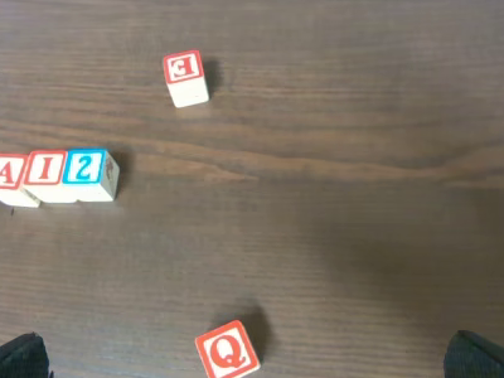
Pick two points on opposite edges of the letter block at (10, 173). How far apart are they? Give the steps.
True span ~ 3.9 cm
Opposite edges: (10, 154), (10, 204)
Apparent span = 204 - 154 = 50 px
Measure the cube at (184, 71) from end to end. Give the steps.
True span ~ 4.0 cm
Opposite edges: (180, 53), (191, 104)
Apparent span = sqrt((191 - 180)**2 + (104 - 53)**2) = 52 px
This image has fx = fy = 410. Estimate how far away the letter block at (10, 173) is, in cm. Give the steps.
Distance = focal length * true span / apparent span = 410 * 3.9 / 50 = 32.0 cm
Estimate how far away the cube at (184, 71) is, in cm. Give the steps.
Distance = focal length * true span / apparent span = 410 * 4.0 / 52 = 31.5 cm
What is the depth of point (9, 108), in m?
0.365
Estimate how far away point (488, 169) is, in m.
0.302
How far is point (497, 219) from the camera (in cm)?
28.7
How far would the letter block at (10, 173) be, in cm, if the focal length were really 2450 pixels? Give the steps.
Distance = focal length * true span / apparent span = 2450 * 3.9 / 50 = 191.1 cm
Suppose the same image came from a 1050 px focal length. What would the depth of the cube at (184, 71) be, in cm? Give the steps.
Distance = focal length * true span / apparent span = 1050 * 4.0 / 52 = 80.8 cm
